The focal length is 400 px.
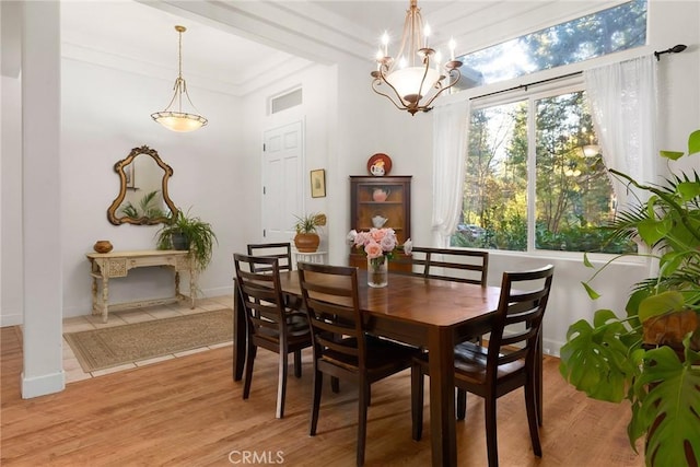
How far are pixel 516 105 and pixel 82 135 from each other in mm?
4881

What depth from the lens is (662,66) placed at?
2.90 m

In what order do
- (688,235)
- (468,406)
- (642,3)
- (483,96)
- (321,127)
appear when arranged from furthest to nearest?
(321,127) → (483,96) → (642,3) → (468,406) → (688,235)

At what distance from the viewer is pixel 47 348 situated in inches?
108

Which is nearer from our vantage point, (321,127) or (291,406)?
(291,406)

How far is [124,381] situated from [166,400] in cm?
55

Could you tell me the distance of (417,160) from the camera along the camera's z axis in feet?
14.6

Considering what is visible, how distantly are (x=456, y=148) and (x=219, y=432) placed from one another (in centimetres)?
321

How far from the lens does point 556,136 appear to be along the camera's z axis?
3533 millimetres

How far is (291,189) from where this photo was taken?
210 inches

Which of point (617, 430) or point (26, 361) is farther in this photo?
point (26, 361)

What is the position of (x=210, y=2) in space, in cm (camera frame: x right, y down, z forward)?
(-120, -198, 341)

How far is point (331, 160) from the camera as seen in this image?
4.53m

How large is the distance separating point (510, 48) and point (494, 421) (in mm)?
3409

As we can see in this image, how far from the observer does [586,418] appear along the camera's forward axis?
7.82 ft

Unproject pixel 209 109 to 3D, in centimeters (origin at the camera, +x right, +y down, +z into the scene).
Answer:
(-205, -180, 580)

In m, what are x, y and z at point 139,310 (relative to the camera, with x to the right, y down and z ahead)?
(-2.68, 0.98, 5.07)

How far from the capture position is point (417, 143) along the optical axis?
4.45 meters

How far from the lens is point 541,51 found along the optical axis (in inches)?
141

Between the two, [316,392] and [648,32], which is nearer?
[316,392]

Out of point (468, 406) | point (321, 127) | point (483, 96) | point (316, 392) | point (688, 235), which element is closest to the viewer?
point (688, 235)

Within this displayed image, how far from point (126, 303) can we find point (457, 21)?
5019mm

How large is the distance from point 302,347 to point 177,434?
0.83 metres
